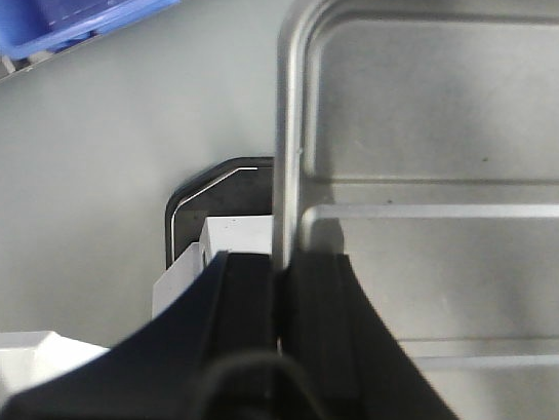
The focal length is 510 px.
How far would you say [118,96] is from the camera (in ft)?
3.053

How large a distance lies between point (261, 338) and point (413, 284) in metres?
0.086

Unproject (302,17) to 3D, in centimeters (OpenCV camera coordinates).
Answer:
(0.5, -4.5, 11.6)

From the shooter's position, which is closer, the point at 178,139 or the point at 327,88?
the point at 327,88

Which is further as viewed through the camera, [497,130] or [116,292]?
[116,292]

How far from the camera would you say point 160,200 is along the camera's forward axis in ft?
3.286

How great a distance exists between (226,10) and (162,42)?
0.130 metres

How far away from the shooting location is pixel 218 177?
95.2cm

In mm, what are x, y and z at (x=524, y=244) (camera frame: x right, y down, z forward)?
(77, 11, 163)

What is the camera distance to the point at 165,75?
36.16 inches

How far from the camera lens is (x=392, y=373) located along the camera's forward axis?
0.268 ft

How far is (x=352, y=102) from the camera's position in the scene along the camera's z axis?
13.3 cm

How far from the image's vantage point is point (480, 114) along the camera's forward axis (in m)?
0.140

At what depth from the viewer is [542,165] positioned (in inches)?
5.85

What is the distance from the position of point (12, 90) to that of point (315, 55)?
1.093 meters

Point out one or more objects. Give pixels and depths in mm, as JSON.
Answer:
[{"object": "grey floor", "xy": [88, 141], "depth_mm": 963}]

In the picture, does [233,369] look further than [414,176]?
No
